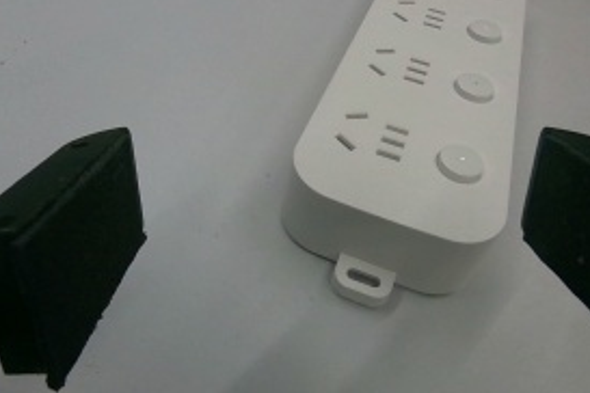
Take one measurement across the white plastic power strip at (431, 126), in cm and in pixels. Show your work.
Actual span ≈ 6.9 cm
Edges: (319, 105), (514, 142)
Span in pixels = √((514 − 319)² + (142 − 105)²) = 198 px
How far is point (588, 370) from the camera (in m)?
0.142
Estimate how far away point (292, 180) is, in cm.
14.8
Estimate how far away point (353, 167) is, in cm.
14.7
